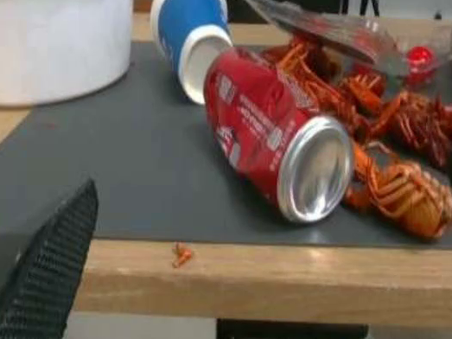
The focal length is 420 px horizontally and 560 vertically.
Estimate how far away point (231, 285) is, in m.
0.233
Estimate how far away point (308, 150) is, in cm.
24.6
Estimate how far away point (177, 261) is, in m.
0.238
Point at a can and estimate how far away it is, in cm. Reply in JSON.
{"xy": [293, 150], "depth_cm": 24.5}
